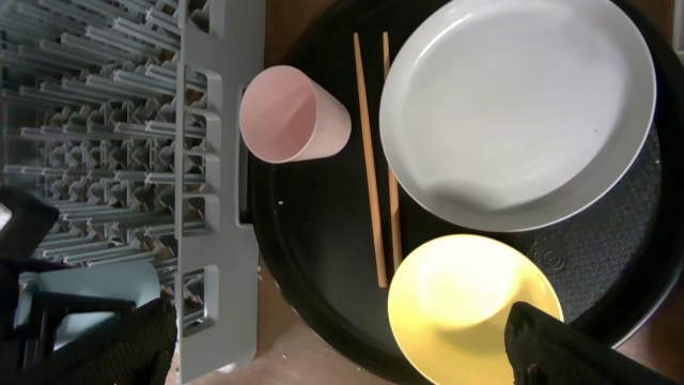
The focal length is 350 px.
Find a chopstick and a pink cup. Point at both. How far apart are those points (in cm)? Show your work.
Chopstick: pixel (381, 267), depth ≈ 32.4 cm
Pink cup: pixel (295, 122), depth ≈ 29.8 cm
Difference across the image ≈ 15.1 cm
Depth difference = 32.4 - 29.8 = 2.6 cm
Straight-line distance = sqrt(difference across the image^2 + depth difference^2) = sqrt(15.1^2 + 2.6^2) = 15.3 cm
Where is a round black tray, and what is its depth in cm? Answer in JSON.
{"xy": [606, 255], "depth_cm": 24.8}
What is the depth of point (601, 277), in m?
0.25
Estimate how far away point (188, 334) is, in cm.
32.7
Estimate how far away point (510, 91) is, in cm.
27.3
